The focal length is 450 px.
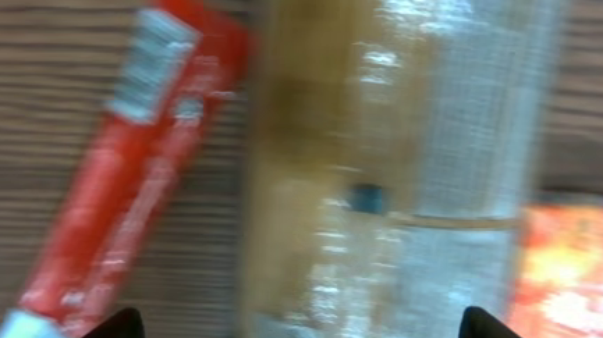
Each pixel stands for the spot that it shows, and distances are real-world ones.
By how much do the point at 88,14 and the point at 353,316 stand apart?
123mm

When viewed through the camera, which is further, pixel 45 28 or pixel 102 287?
pixel 102 287

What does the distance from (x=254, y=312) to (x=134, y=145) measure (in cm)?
6.8

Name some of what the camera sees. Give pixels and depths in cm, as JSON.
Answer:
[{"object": "long pack", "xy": [405, 173], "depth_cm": 11.6}, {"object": "red packet", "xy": [119, 187], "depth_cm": 15.4}]

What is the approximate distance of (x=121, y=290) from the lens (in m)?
0.165

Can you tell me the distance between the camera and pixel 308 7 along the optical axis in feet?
0.369

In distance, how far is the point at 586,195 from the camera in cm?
15.3

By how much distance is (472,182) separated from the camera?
118mm

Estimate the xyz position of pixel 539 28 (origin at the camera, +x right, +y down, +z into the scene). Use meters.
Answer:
(0.059, -0.035, 0.112)

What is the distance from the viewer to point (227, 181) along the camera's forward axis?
6.07 inches

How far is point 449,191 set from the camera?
0.118 m

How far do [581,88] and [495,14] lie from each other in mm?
58

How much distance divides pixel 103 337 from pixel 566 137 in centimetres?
14.7

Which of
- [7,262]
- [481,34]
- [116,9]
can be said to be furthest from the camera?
[7,262]

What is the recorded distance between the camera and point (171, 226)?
0.158 m

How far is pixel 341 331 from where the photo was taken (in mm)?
126

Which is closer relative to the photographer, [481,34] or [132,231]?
[481,34]

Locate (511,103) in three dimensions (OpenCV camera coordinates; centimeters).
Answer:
(5.3, -1.7, 11.5)
